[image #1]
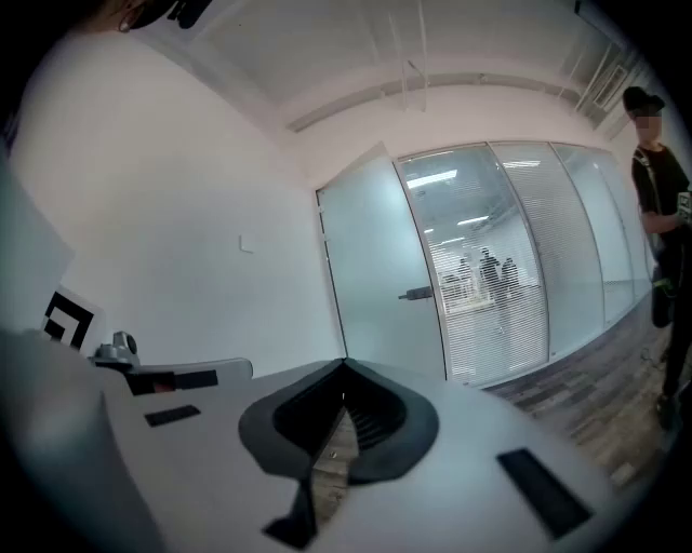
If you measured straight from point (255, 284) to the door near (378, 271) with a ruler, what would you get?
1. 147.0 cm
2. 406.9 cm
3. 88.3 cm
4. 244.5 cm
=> 3. 88.3 cm
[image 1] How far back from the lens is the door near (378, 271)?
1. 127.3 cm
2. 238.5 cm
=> 1. 127.3 cm
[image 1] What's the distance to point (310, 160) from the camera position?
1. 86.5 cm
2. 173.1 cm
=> 2. 173.1 cm
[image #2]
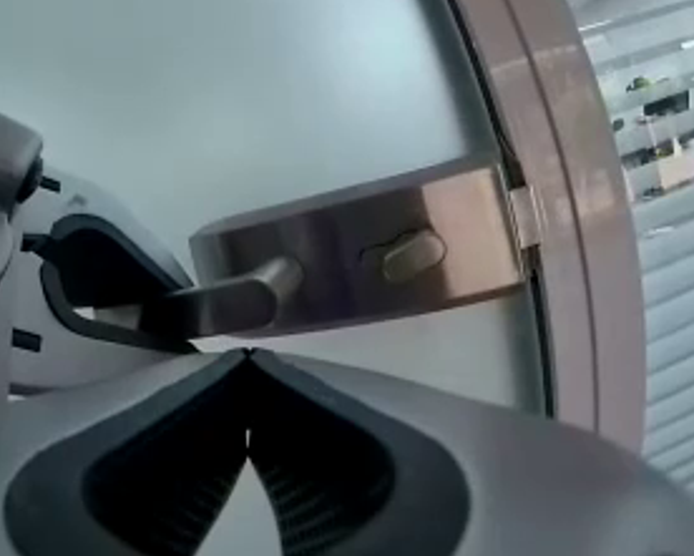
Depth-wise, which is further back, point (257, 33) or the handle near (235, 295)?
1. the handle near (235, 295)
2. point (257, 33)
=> 2. point (257, 33)
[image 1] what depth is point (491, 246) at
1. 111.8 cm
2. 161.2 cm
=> 1. 111.8 cm
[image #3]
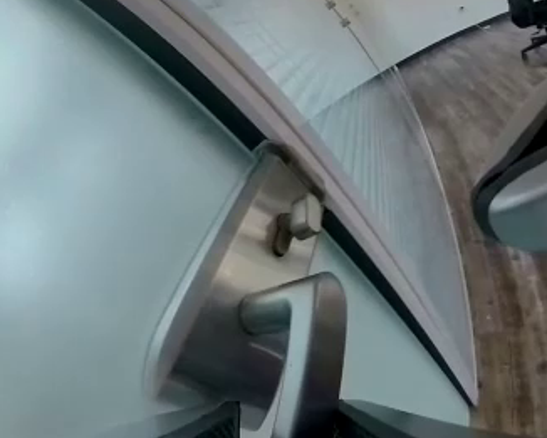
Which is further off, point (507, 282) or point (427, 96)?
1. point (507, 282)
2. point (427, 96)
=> 2. point (427, 96)
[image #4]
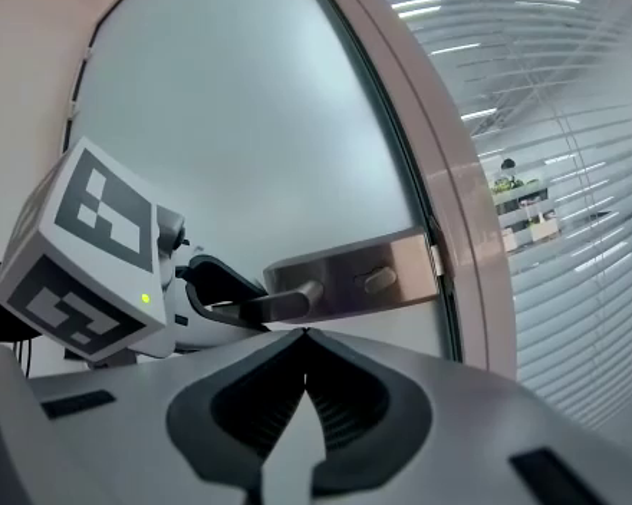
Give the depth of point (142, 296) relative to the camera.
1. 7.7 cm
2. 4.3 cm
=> 1. 7.7 cm
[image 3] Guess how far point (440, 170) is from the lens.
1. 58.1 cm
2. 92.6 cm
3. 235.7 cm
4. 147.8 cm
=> 4. 147.8 cm
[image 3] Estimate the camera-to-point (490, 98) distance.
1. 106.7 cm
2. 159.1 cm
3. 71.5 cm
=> 2. 159.1 cm
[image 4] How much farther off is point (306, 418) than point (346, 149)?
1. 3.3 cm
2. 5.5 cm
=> 2. 5.5 cm
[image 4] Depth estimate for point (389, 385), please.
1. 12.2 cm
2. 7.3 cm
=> 2. 7.3 cm
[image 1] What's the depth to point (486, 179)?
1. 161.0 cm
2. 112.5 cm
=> 2. 112.5 cm
